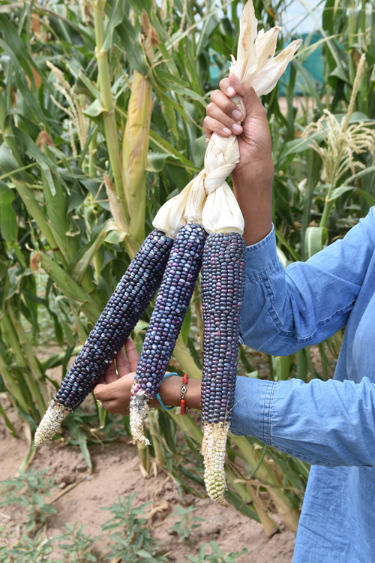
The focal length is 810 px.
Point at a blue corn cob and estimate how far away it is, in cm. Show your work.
Position in the image: (220, 347)
Edge pixels: (213, 498), (224, 233)
Size in pixels = sqrt((224 - 213)^2 + (498 - 233)^2) = 265 px
Physical size: about 35.4 cm
Distance from the camera = focal length * physical size / size in pixels = 810 * 35.4 / 265 = 108.2 cm
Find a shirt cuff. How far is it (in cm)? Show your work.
Position in the image: (253, 408)
Edge pixels: (253, 379), (253, 437)
Size in pixels = 437 - 379 = 58 px
Physical size: about 8.1 cm
Distance from the camera = focal length * physical size / size in pixels = 810 * 8.1 / 58 = 113.1 cm
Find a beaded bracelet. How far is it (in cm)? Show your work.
Position in the image: (183, 395)
Edge pixels: (182, 413), (185, 373)
Size in pixels = sqrt((185 - 182)^2 + (413 - 373)^2) = 40 px
Physical size: about 5.7 cm
Distance from the camera = focal length * physical size / size in pixels = 810 * 5.7 / 40 = 115.4 cm
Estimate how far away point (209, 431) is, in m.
1.074
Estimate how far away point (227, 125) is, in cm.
111.3
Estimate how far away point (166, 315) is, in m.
1.097
